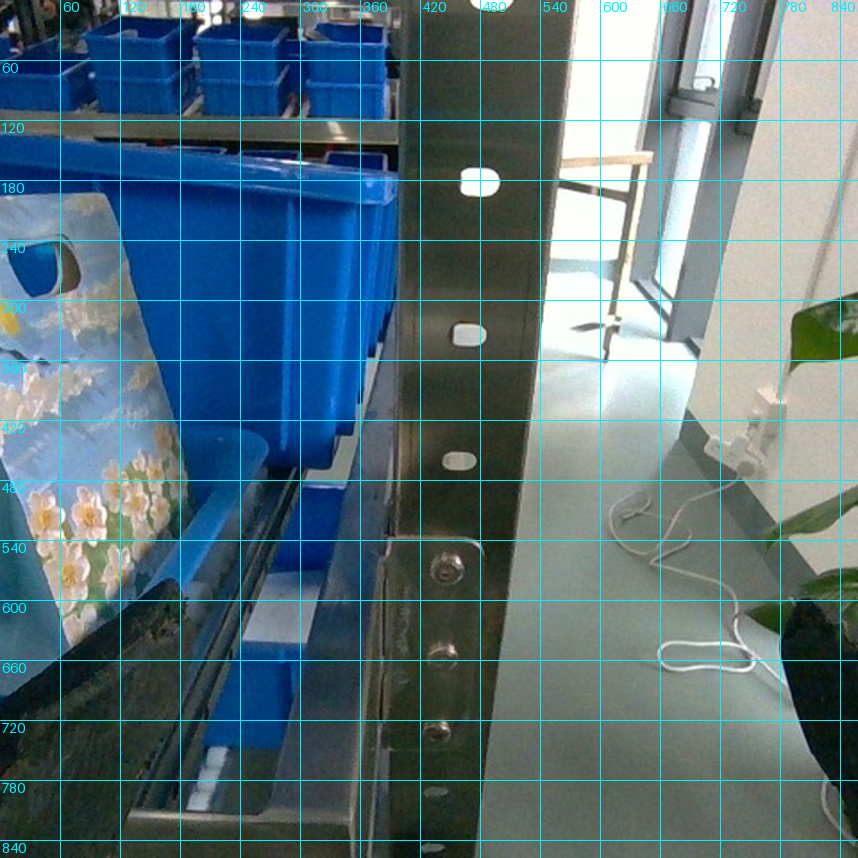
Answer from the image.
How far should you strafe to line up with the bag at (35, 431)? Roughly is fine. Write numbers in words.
Thirteen centimetres left.

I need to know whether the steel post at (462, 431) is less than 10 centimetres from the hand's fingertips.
No.

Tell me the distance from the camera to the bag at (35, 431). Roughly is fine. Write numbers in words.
Twenty-two centimetres.

